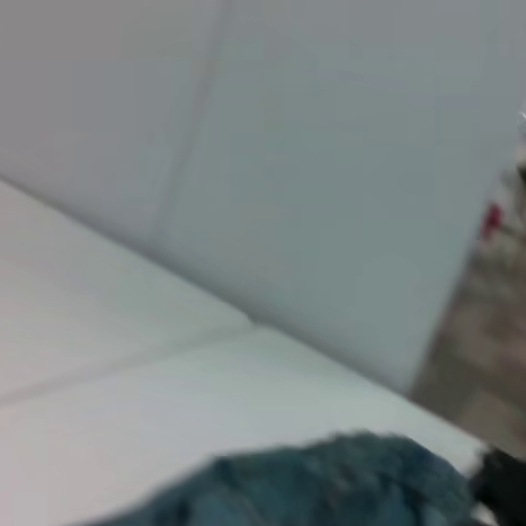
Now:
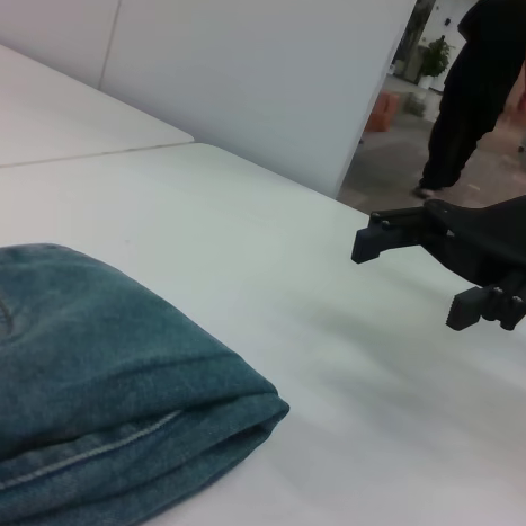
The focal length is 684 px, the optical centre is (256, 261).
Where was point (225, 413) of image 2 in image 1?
out of view
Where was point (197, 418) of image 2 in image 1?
out of view
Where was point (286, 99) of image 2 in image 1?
[354, 282]
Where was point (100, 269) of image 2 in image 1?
out of view
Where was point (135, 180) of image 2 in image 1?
[190, 394]
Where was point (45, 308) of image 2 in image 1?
out of view
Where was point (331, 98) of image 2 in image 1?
[406, 284]
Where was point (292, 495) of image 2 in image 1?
out of view
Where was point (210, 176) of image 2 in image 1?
[271, 376]
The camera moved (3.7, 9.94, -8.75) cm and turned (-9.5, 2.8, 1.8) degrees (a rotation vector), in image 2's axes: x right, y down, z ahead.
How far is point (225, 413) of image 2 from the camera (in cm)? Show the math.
Same point in image 1: out of view, so can't triangulate
Depth by eye ≈ 33.2 cm
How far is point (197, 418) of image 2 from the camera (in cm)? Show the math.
Same point in image 1: out of view, so can't triangulate
Depth by eye ≈ 32.2 cm
